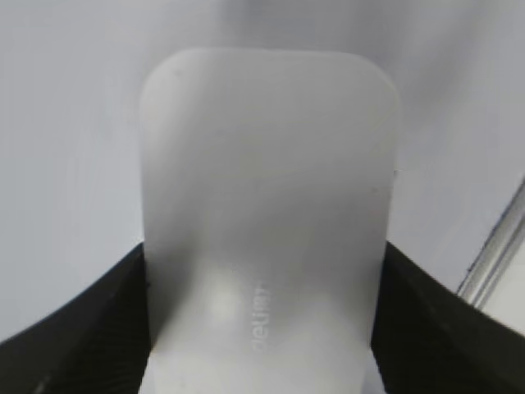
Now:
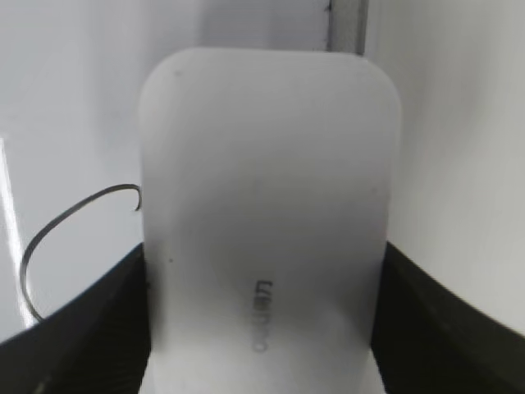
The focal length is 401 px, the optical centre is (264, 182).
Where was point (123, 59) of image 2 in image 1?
[413, 70]
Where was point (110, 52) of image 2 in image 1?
[406, 62]
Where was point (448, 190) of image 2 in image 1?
out of view
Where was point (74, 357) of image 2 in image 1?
on the gripper
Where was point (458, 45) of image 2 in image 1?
out of view
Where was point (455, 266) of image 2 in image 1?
out of view
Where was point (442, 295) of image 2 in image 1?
on the gripper
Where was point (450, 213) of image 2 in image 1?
out of view
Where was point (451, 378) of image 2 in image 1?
on the gripper
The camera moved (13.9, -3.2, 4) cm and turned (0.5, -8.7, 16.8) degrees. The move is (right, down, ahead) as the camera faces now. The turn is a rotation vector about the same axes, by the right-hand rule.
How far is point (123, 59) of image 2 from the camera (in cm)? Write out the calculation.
Match in image 1: (413, 70)
Lens distortion: small
Without the rotation = (413, 70) rotated by (-0.5, 8.7, -16.8) degrees = (443, 17)
Disparity in x = 443 - 123 = 320 px
Pixels from centre = 443 - 264 = 179 px
Depth = (focal length · move right - pixels from centre · move ahead) / disparity = (401 · 13.9 - 179 · 4) / 320 = (5573.9 - 716) / 320 = 4857.9 / 320 = 15.2 cm
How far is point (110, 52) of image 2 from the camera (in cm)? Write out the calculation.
Match in image 1: (406, 62)
Lens distortion: small
Without the rotation = (406, 62) rotated by (-0.5, 8.7, -16.8) degrees = (433, 11)
Disparity in x = 433 - 110 = 323 px
Pixels from centre = 433 - 264 = 169 px
Depth = (focal length · move right - pixels from centre · move ahead) / disparity = (401 · 13.9 - 169 · 4) / 323 = (5573.9 - 676) / 323 = 4897.9 / 323 = 15.2 cm
